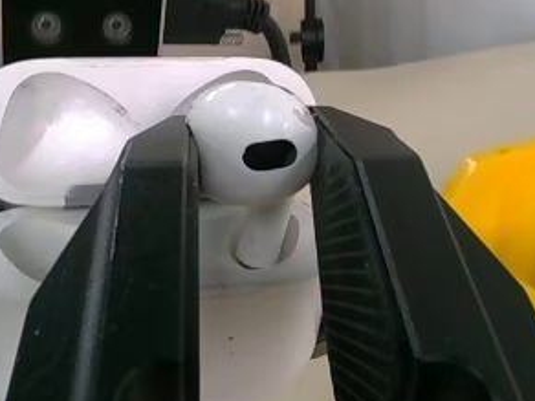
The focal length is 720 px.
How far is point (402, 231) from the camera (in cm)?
6.9
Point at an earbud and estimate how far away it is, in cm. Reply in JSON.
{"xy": [251, 129], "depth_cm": 9.5}
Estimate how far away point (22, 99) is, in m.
0.112
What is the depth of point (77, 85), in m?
0.115
